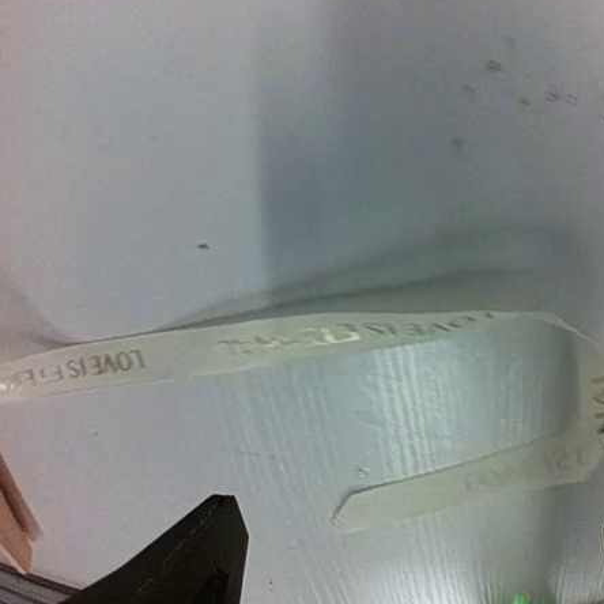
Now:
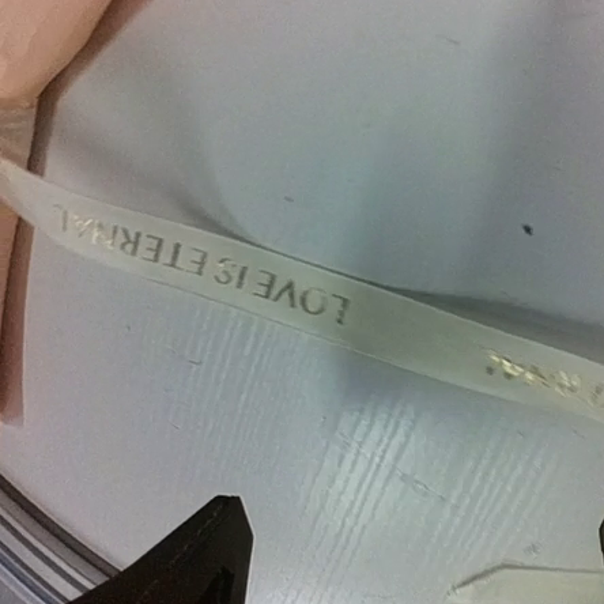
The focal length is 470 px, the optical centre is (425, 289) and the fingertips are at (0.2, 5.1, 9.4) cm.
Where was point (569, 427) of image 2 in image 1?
[318, 368]
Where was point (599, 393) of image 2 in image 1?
[315, 334]
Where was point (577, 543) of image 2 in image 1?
[389, 455]
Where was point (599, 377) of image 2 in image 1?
[306, 323]
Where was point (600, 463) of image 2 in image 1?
[364, 386]
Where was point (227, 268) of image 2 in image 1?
[74, 366]
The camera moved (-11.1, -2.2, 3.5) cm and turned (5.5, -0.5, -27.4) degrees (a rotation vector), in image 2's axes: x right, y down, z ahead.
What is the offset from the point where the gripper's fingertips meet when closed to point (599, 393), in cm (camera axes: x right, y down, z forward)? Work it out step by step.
Match in image 1: (315, 334)
Lens distortion: significant, but it mostly cancels in the depth
Without the rotation = (315, 334) rotated by (-5.5, 0.5, 27.4) degrees = (299, 323)
Disparity in x = 299 − 599 = -300 px
Pixels from centre = 299 − 425 = -126 px
Depth = (focal length × move right − pixels from centre × move ahead) / disparity = (470 × (-11.1) − (-126) × 3.5) / (-300) = (-5217 − (-441)) / (-300) = -4776 / (-300) = 15.9 cm
Right of the camera ≈ 6.3 cm
Down from the camera ≈ 3.8 cm
From the fingertips = (right, down, depth) − fingertips = (6.3, 3.8, 15.9) − (0.2, 5.1, 9.4) = (6.1, -1.3, 6.5) cm
Between the fingers? no
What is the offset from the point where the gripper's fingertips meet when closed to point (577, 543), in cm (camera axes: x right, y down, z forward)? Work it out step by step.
Match in image 1: (389, 455)
Lens distortion: too large to triangulate
Estimated depth ≈ 16.2 cm
Right of the camera ≈ 6.1 cm
Down from the camera ≈ 10.1 cm
From the fingertips = (right, down, depth) − fingertips = (6.1, 10.1, 16.2) − (0.2, 5.1, 9.4) = (5.9, 5.0, 6.8) cm
Between the fingers? no
